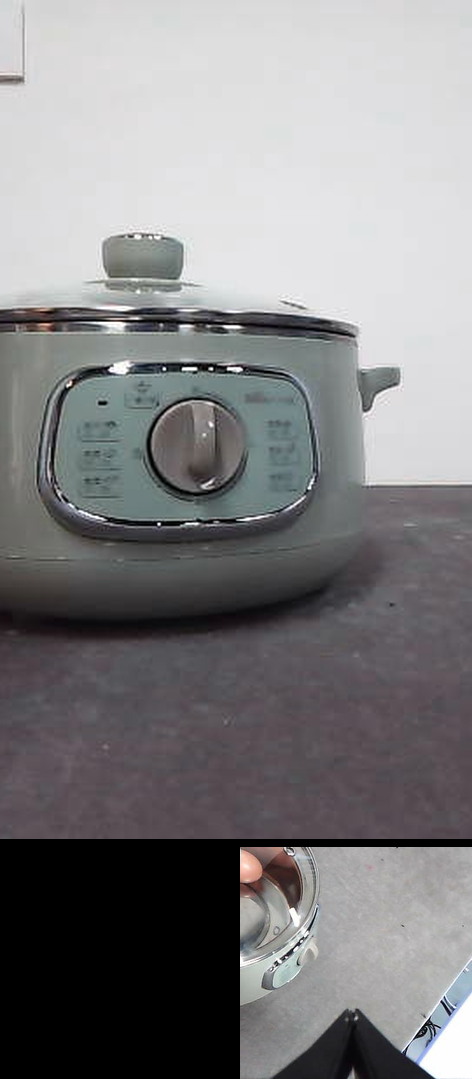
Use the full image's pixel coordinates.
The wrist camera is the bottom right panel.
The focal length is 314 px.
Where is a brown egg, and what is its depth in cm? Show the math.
Position in the image: (246, 866)
Edge pixels: (240, 882), (255, 857)
Size in pixels = √((255 − 240)² + (882 − 857)²) = 29 px
Real size ≈ 4.1 cm
Depth = focal length × real size / size in pixels = 314 × 4.1 / 29 = 44.4 cm
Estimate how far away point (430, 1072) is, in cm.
45.7
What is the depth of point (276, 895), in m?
0.453
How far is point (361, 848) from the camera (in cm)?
60.4
